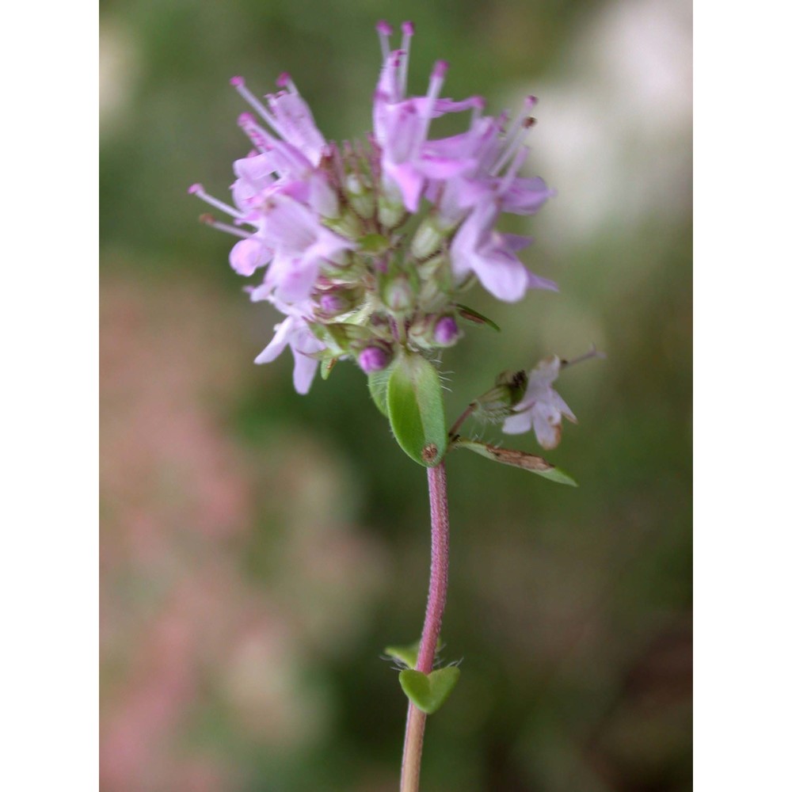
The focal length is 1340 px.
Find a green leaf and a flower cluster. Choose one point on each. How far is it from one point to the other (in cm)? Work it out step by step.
Green leaf: at (519, 461), depth: about 7.2 cm
Flower cluster: at (377, 218), depth: about 6.9 cm
Gap across the image: about 1.5 cm
Depth gap = 7.2 - 6.9 = 0.3 cm
Distance = sqrt(gap across the image^2 + depth gap^2) = sqrt(1.5^2 + 0.3^2) = 1.5 cm
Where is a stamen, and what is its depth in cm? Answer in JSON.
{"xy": [432, 96], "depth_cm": 6.8}
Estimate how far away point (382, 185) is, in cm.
6.8
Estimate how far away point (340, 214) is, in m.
0.069
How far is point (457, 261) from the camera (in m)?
0.067
